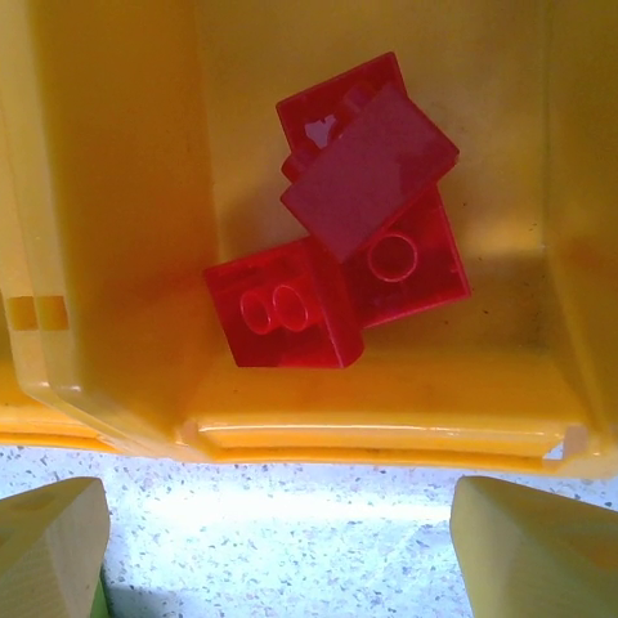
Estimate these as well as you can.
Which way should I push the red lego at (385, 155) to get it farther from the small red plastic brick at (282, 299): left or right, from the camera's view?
right
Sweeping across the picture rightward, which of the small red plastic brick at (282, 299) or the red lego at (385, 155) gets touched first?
the small red plastic brick
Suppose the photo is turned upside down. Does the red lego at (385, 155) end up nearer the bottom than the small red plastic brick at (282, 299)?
yes
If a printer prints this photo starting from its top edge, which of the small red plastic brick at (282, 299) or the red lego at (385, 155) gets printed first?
the red lego
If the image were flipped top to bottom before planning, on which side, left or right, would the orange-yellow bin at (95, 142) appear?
left
